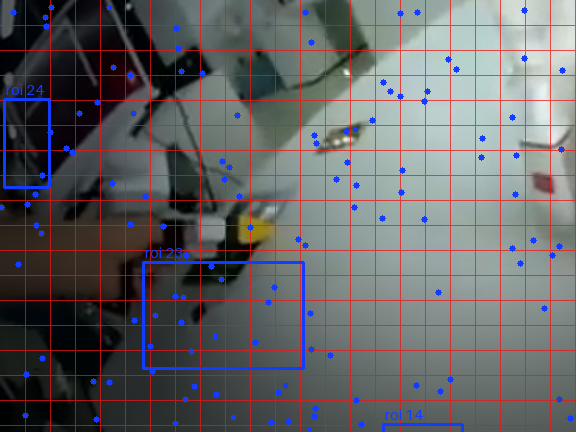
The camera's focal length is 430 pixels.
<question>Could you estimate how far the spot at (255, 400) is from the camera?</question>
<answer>About 312 mm.</answer>
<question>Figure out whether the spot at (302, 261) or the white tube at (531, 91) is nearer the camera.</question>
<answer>The white tube at (531, 91).</answer>
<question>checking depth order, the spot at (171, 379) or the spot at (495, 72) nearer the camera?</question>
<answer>The spot at (171, 379).</answer>
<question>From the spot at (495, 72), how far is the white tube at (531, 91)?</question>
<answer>About 354 mm.</answer>
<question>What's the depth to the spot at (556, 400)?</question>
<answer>About 177 mm.</answer>
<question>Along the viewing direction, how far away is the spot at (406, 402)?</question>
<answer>About 233 mm.</answer>
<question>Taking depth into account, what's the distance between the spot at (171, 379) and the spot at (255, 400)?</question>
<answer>About 131 mm.</answer>
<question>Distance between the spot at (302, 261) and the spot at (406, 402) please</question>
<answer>About 196 mm.</answer>
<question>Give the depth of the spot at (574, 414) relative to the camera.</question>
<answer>About 164 mm.</answer>
